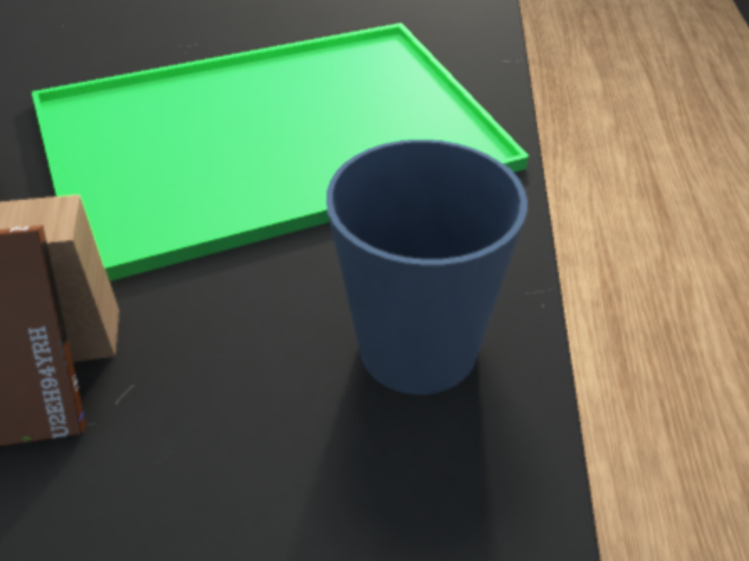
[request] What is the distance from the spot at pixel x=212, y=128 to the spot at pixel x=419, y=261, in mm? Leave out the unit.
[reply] 292
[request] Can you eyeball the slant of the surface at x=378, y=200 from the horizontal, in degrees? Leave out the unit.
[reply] 82
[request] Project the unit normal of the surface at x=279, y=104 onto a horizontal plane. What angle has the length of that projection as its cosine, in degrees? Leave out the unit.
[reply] 90
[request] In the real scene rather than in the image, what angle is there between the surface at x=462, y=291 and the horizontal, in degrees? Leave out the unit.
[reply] 82
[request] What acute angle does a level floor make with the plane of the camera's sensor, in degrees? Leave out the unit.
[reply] 46
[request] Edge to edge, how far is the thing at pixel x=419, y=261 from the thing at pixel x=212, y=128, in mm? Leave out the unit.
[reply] 82
